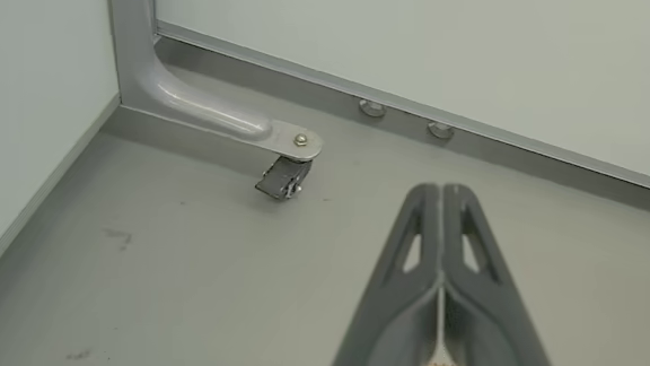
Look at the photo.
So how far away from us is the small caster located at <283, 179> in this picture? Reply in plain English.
About 23.9 in.
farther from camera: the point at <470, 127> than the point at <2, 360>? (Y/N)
Y
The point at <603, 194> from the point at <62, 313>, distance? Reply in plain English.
That's roughly 26.9 in.
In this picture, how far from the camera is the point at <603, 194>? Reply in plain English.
Maybe 29.9 in.
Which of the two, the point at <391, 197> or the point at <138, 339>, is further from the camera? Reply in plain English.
My answer is the point at <391, 197>.
